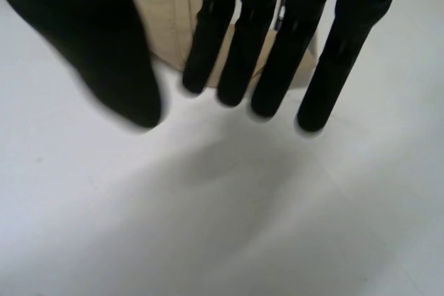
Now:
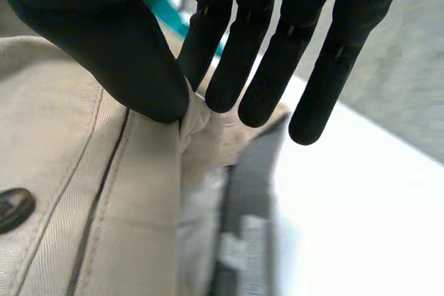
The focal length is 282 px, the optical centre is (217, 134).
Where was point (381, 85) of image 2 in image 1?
out of view
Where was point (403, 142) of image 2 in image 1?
out of view
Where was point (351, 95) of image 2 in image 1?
out of view
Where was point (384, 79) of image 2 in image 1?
out of view
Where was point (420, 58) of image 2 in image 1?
out of view
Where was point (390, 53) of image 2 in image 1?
out of view
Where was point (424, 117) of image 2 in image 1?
out of view
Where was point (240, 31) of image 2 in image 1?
moved
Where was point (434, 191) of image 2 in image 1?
out of view
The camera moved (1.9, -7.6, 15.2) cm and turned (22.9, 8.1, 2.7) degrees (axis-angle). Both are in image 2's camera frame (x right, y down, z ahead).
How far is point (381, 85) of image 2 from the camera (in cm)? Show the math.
Same point in image 1: out of view, so can't triangulate
Depth by eye ≈ 51.0 cm
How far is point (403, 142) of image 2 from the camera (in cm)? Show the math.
Same point in image 1: out of view, so can't triangulate
Depth by eye ≈ 48.3 cm
